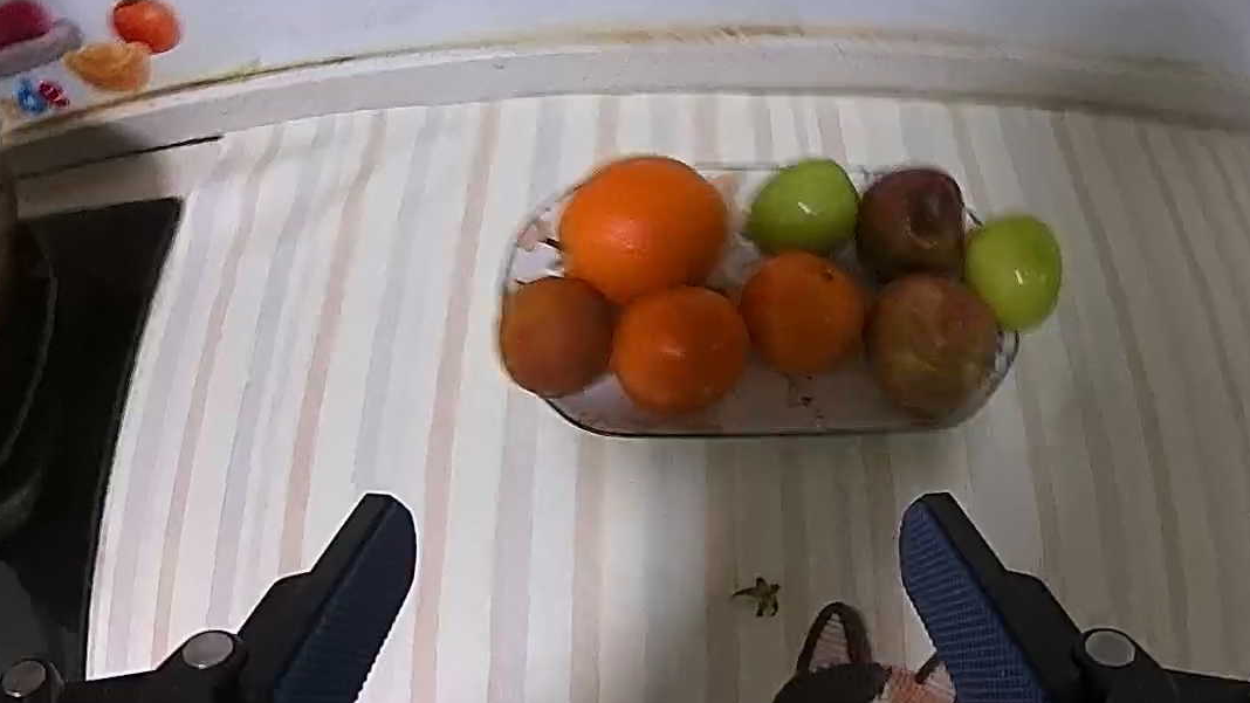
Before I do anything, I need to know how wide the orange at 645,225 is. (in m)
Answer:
0.083 metres.
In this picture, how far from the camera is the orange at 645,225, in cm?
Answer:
32.9 centimetres.
